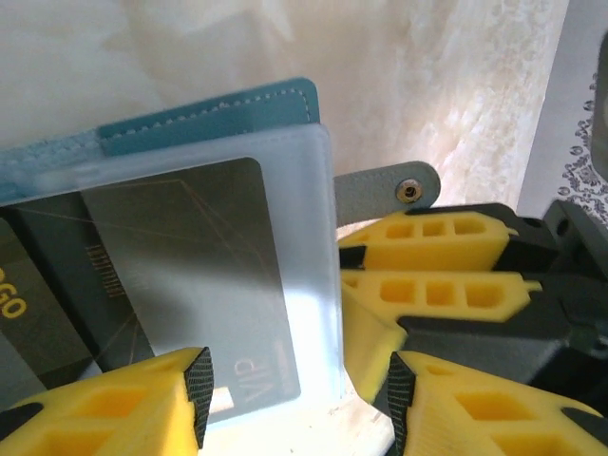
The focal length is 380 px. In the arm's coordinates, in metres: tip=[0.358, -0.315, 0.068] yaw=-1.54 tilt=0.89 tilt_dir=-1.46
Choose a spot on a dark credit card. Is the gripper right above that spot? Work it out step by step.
Dark credit card: at (191, 266)
Going straight down, the gripper lands at: (258, 342)
Offset right in the picture ~ -0.012 m
Offset up in the picture ~ 0.025 m
Picture right, in the arm's axes = (cos(yaw), sin(yaw)) = (cos(-1.54), sin(-1.54)) = (0.031, -1.000)
Picture up, in the arm's axes = (-sin(yaw), cos(yaw)) = (1.000, 0.031)
Move = offset right * picture right + offset up * picture up = -0.012 * (0.031, -1.000) + 0.025 * (1.000, 0.031) = (0.025, 0.013) m
Goal = tip + move = (0.358, -0.315) + (0.025, 0.013) = (0.383, -0.302) m
Distance to move = sqrt(0.025**2 + 0.013**2) = 0.028 m
Lined up (within 0.02 m)? 0.028 >= 0.02, so no
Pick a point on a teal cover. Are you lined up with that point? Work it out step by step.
Teal cover: at (218, 115)
Going straight down, the gripper lands at: (258, 342)
Offset right in the picture ~ 0.004 m
Offset up in the picture ~ 0.059 m
Picture right, in the arm's axes = (cos(yaw), sin(yaw)) = (cos(-1.54), sin(-1.54)) = (0.031, -1.000)
Picture up, in the arm's axes = (-sin(yaw), cos(yaw)) = (1.000, 0.031)
Move = offset right * picture right + offset up * picture up = 0.004 * (0.031, -1.000) + 0.059 * (1.000, 0.031) = (0.059, -0.002) m
Goal = tip + move = (0.358, -0.315) + (0.059, -0.002) = (0.417, -0.317) m
Distance to move = sqrt(0.059**2 + (-0.002)**2) = 0.059 m
Lined up (within 0.02 m)? 0.059 >= 0.02, so no
